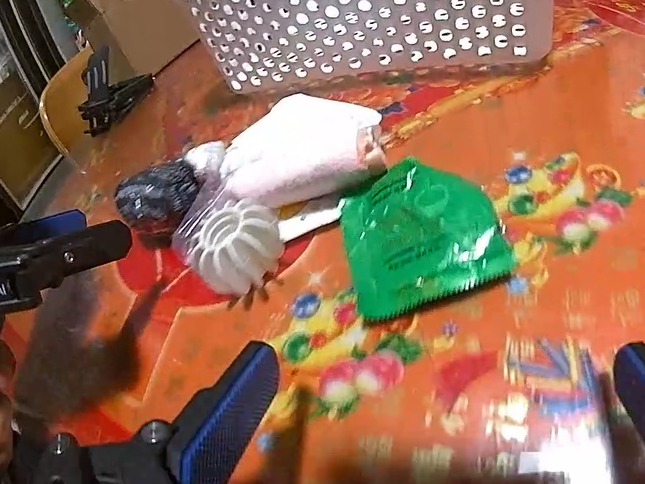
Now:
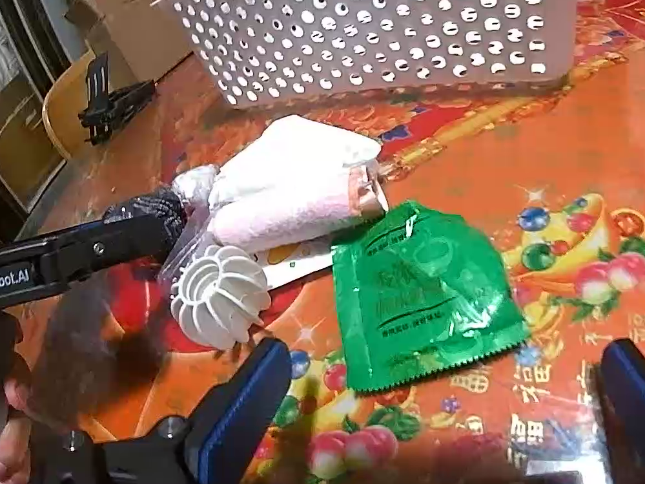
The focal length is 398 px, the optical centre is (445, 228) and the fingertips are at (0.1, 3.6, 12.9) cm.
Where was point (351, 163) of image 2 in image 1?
[355, 130]
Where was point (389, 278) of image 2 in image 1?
[393, 220]
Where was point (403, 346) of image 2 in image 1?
[407, 276]
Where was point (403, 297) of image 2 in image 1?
[406, 235]
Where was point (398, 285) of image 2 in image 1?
[401, 226]
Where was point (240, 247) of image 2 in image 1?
[257, 200]
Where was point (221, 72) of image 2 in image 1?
[226, 58]
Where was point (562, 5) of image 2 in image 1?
out of view
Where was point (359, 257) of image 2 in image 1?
[366, 207]
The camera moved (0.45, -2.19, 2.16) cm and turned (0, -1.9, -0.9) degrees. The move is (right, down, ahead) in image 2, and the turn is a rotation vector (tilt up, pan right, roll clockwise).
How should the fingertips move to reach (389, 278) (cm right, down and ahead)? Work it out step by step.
Match in image 1: (393, 220)
Lens distortion: small
With the camera's turn undone = (393, 220) rotated by (0, 1.9, 0.9) degrees = (407, 219)
Parallax in y = 219 - 278 = -59 px
Pixels from centre = 219 - 228 = -9 px
Depth = (focal length × move down - pixels from centre × move ahead) / parallax = (398 × (-2.19) - (-9) × 2.16) / (-59) = (-871.62 - (-19.44)) / (-59) = -852.18 / (-59) = 14.4 cm
Right of the camera = (x - centre x) × depth / focal length = (389 - 445) × 14.4 / 398 = -2.0 cm
Down from the camera = (y - centre y) × depth / focal length = (278 - 228) × 14.4 / 398 = 1.8 cm
From the fingertips = (right, down, depth) - fingertips = (-2.0, 1.8, 14.4) - (0.1, 3.6, 12.9) = (-2.1, -1.8, 1.5) cm
If I closed now, would that point be between the fingertips? no
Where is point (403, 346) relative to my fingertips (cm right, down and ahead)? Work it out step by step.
Match in image 1: (407, 276)
Lens distortion: small
With the camera's turn undone = (407, 276) rotated by (0, 1.9, 0.9) degrees = (420, 275)
Parallax in y = 275 - 346 = -71 px
Pixels from centre = 275 - 228 = 47 px
Depth = (focal length × move down - pixels from centre × move ahead) / parallax = (398 × (-2.19) - 47 × 2.16) / (-71) = (-871.62 - 101.52) / (-71) = -973.14 / (-71) = 13.7 cm
Right of the camera = (x - centre x) × depth / focal length = (403 - 445) × 13.7 / 398 = -1.4 cm
Down from the camera = (y - centre y) × depth / focal length = (346 - 228) × 13.7 / 398 = 4.1 cm
From the fingertips = (right, down, depth) - fingertips = (-1.4, 4.1, 13.7) - (0.1, 3.6, 12.9) = (-1.5, 0.5, 0.8) cm
If I closed now, would that point be between the fingertips? maybe
